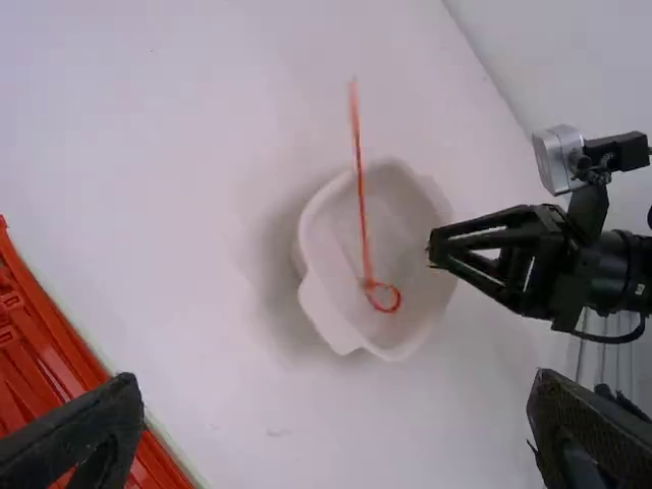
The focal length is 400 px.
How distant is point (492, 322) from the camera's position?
480 mm

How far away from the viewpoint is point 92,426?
0.247 feet

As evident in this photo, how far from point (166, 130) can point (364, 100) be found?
26.1cm

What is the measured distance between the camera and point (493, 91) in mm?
810

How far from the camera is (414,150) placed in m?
0.507

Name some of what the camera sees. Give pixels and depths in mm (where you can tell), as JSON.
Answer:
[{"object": "red cable tie", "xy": [359, 195]}, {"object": "white bowl", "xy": [311, 295], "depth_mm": 266}]

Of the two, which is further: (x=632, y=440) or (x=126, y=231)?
(x=126, y=231)

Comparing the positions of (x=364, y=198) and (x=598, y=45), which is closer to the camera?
(x=364, y=198)

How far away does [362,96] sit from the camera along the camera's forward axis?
1.555ft

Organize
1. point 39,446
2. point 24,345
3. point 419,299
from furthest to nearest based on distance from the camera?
point 419,299 > point 24,345 > point 39,446

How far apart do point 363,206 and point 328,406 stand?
18.7 centimetres

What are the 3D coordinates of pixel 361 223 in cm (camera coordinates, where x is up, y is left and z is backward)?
(2.4, -2.5, -38.2)

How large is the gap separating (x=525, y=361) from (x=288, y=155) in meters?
0.385

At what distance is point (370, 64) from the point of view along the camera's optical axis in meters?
0.516

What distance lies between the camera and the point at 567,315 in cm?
26.6

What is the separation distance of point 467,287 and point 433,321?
14.6 centimetres

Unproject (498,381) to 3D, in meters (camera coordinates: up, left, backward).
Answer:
(-0.149, -0.184, -0.443)

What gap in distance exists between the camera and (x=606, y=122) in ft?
2.514
